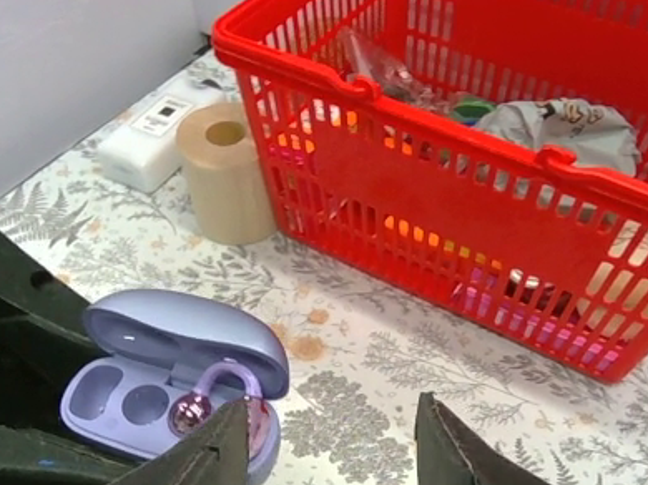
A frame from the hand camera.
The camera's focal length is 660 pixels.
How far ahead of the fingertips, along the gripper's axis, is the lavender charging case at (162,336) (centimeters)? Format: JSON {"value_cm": 3.5}
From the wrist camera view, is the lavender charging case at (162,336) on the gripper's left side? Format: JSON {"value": true}
